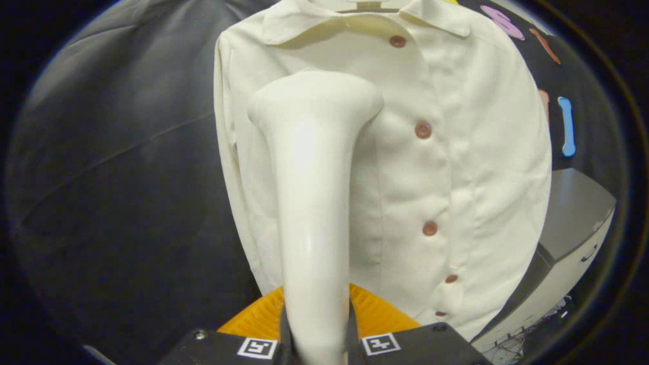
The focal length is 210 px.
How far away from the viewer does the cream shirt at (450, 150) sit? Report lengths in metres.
Approx. 0.17 metres
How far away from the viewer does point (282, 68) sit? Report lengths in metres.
Approx. 0.18 metres
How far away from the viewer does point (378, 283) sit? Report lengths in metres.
Approx. 0.21 metres
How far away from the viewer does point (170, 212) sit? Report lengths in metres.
Approx. 0.31 metres
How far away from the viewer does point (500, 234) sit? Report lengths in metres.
Approx. 0.17 metres
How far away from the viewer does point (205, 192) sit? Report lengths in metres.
Approx. 0.36 metres
